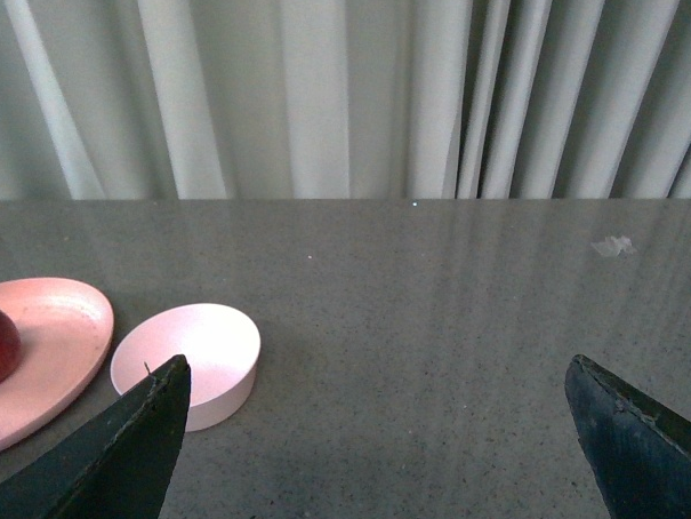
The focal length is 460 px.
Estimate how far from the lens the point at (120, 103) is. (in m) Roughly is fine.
That's 0.66m.
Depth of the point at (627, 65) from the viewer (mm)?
That's 596mm.
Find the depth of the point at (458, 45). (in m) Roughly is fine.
It's about 0.57m away.
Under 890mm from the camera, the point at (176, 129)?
yes
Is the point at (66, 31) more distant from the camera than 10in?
yes
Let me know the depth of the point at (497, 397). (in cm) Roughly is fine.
It's 39cm away.
